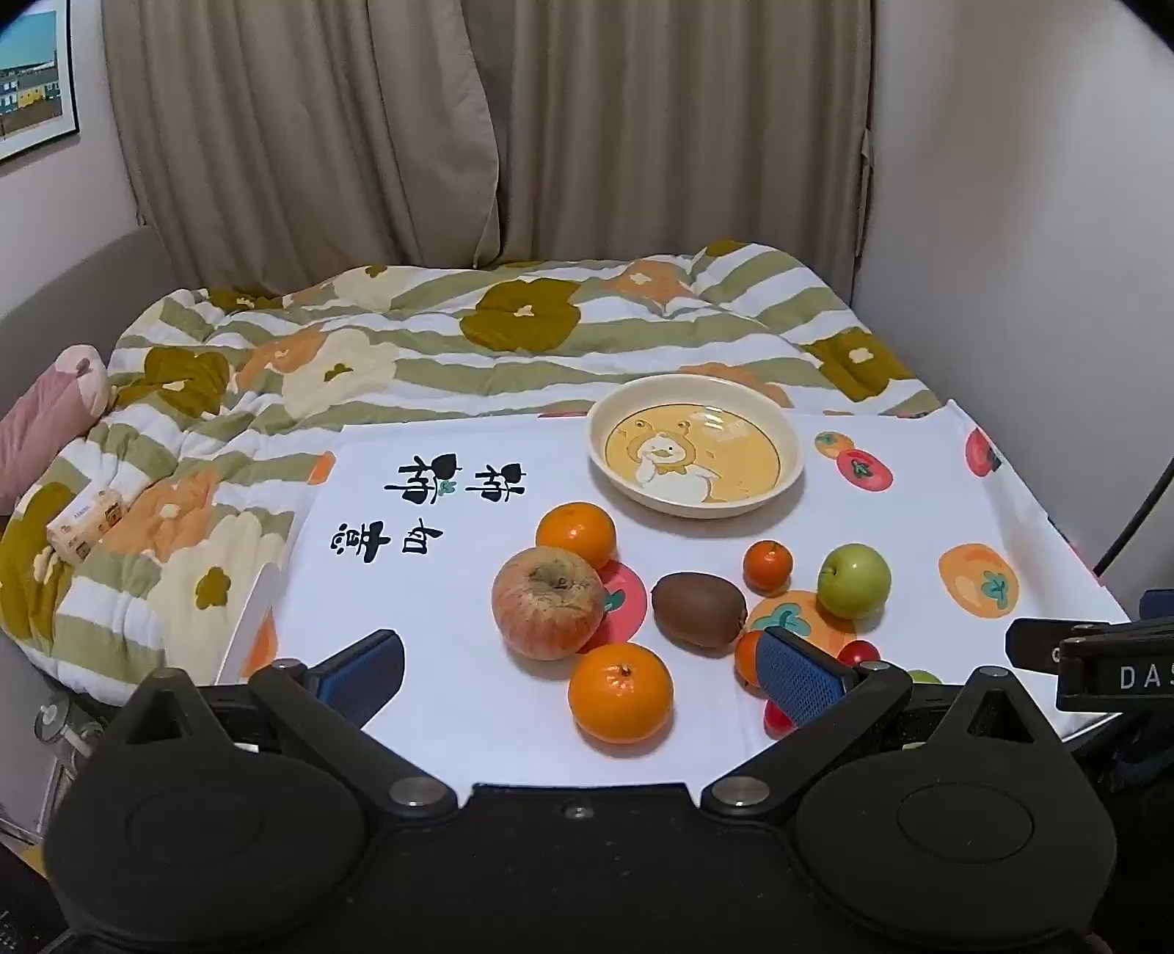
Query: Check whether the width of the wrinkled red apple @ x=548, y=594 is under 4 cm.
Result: no
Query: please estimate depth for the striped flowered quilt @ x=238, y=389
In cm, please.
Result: About 99.0 cm from the camera.
